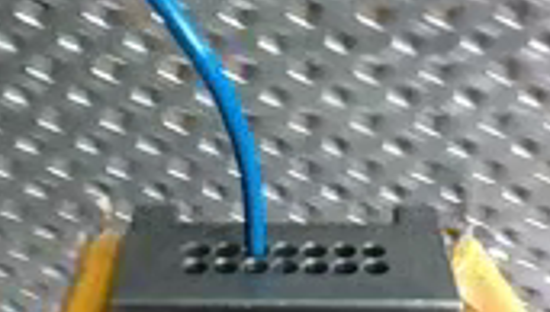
camera to pixel (464, 220) distance pls -> 332 millimetres
What depth does the camera see pixel (352, 213) at? -> 334 millimetres
quick q: pixel (162, 33) under 100 millimetres from the cam? True or false? -> false
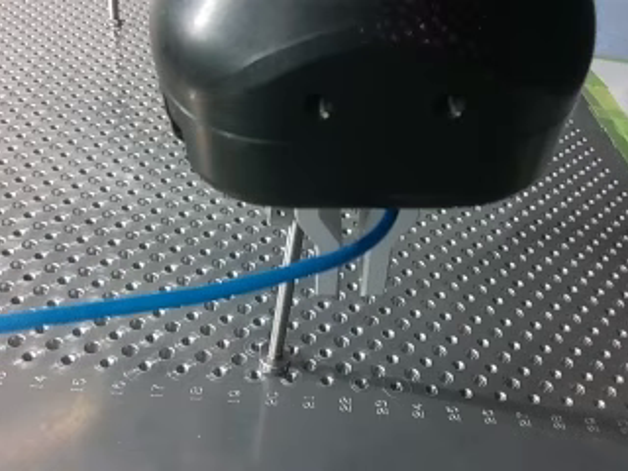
camera to pixel (193, 348) distance pls -> 334 millimetres
What depth does the camera see pixel (591, 157) at? -> 598 millimetres
quick q: pixel (364, 379) under 460 millimetres from the cam? True or false? -> true
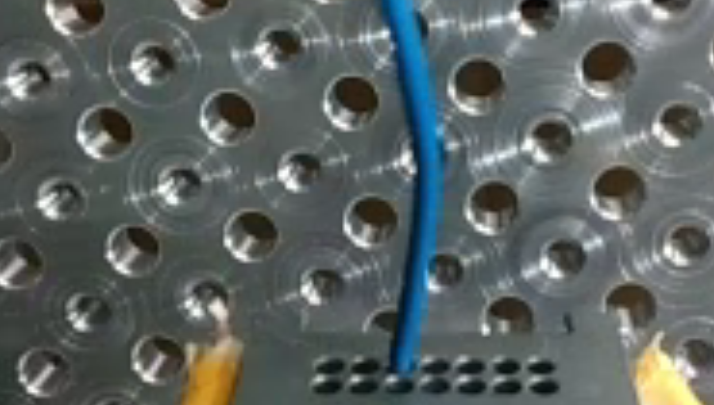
camera to pixel (546, 129) distance pls -> 184 millimetres
What depth does the camera see pixel (526, 94) at? -> 180 millimetres
quick q: pixel (360, 90) under 280 millimetres from the cam? True or false? -> true
